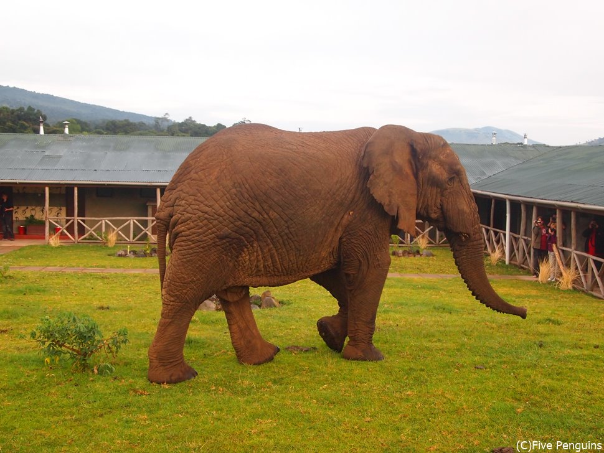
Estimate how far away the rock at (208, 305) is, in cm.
1158.2
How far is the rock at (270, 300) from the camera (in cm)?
1182.8
